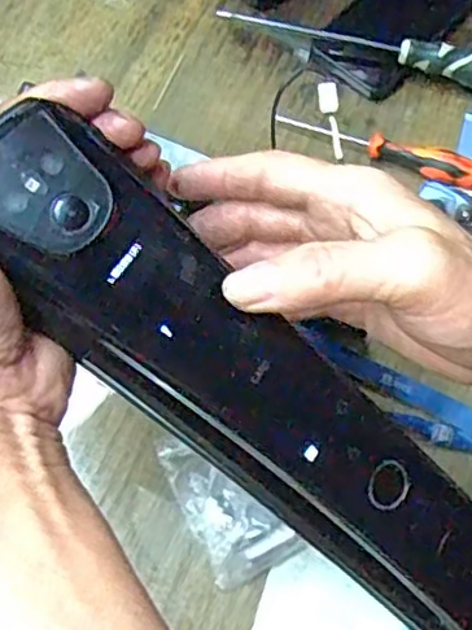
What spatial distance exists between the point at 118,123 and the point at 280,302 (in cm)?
9.3

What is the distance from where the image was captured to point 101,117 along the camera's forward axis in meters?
0.270

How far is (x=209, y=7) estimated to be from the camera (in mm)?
607

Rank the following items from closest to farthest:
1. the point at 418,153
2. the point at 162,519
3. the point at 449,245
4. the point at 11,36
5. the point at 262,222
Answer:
the point at 449,245, the point at 262,222, the point at 162,519, the point at 418,153, the point at 11,36

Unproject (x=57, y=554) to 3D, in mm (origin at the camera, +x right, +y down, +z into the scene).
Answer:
(-55, 74, 234)

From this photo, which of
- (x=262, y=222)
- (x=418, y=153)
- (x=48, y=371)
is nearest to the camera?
(x=48, y=371)

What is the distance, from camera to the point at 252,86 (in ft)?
1.904

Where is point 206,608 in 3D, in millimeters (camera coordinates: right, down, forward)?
(-17, 171, 442)

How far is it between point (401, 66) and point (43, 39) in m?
0.295

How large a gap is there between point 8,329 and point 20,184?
0.162 feet

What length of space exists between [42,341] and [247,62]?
1.285ft

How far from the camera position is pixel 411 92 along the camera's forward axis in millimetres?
574

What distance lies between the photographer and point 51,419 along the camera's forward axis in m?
0.266

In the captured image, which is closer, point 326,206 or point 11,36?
point 326,206

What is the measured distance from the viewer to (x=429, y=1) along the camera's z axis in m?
0.616

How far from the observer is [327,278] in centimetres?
23.7

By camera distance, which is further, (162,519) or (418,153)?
(418,153)

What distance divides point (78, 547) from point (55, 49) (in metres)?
0.471

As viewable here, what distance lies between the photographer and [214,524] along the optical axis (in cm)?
44.3

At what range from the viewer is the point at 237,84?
58.1 cm

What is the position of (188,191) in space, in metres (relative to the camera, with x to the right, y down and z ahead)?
(-0.021, -0.054, 0.318)

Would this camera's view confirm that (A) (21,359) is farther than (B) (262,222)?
No

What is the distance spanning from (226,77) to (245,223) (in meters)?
0.306
